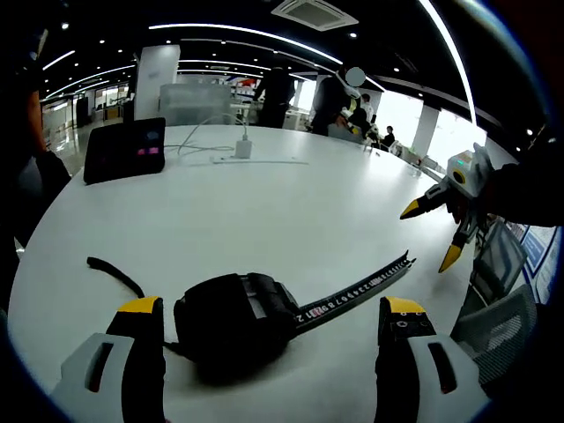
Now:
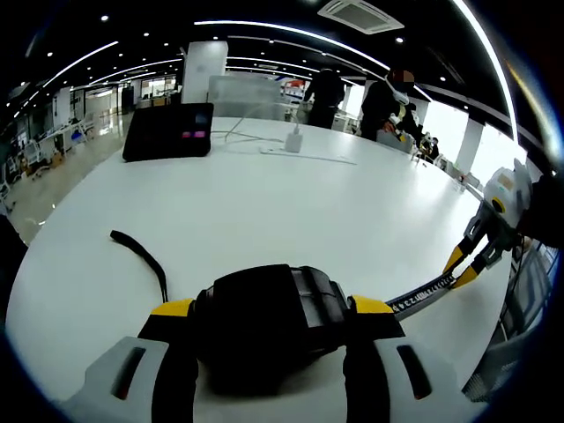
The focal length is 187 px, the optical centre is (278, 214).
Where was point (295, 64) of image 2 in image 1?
[247, 64]
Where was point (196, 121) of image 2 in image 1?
[148, 138]
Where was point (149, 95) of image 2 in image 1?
[103, 105]
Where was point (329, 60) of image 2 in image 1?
[280, 57]
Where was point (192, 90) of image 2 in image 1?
[144, 97]
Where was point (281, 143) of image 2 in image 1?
[232, 150]
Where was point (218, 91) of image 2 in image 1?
[169, 97]
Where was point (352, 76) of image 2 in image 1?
[304, 71]
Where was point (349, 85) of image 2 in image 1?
[301, 81]
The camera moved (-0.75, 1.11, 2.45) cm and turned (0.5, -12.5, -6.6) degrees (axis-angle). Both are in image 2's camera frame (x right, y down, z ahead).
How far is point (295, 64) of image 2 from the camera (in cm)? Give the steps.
Same point in image 1: (247, 64)
Lens distortion: too large to triangulate
Estimated depth ≈ 475.8 cm
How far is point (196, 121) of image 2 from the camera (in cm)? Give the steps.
Same point in image 1: (148, 138)
Lens distortion: too large to triangulate
Estimated depth ≈ 37.8 cm
